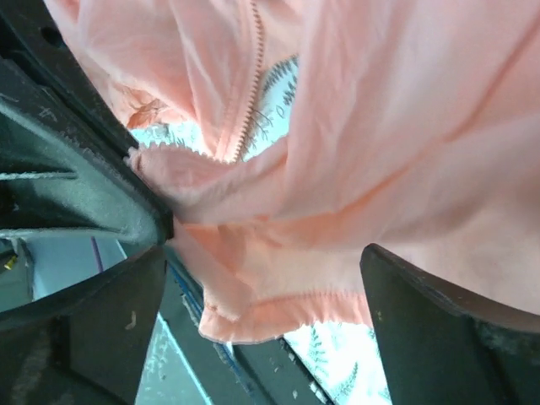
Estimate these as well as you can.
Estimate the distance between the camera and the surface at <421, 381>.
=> Approximately 9.2 cm
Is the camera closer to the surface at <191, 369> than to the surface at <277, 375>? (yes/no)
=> No
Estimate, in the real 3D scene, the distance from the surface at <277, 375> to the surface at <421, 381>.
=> Approximately 19.2 cm
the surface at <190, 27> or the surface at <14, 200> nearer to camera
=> The surface at <14, 200>
